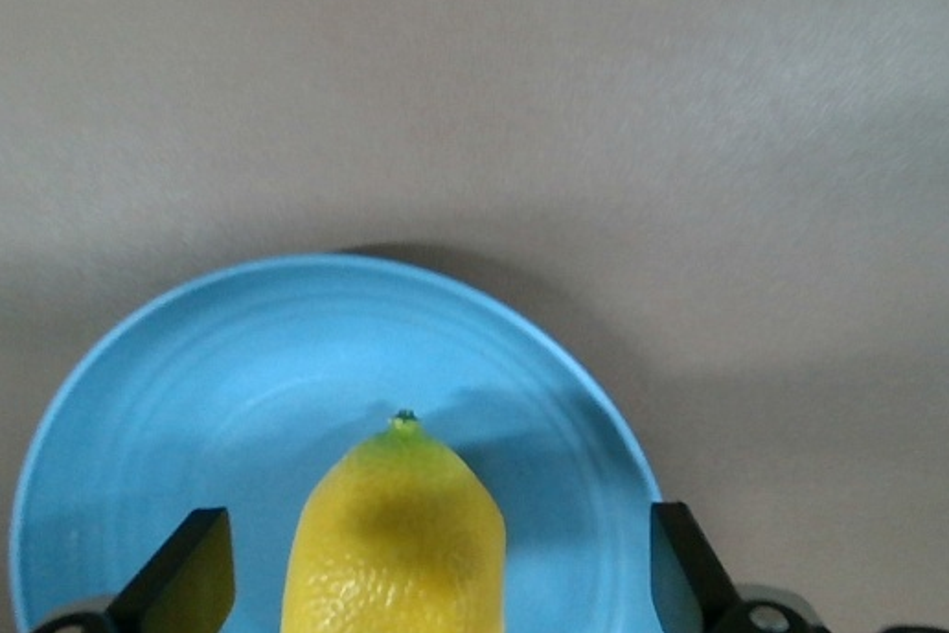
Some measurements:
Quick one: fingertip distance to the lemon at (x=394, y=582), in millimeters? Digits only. 23
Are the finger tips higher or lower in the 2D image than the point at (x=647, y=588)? higher
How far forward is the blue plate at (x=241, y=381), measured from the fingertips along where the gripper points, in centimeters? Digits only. 6.0
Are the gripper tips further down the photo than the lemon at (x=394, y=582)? no
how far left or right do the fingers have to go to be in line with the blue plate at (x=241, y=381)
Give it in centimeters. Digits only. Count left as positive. +6.6
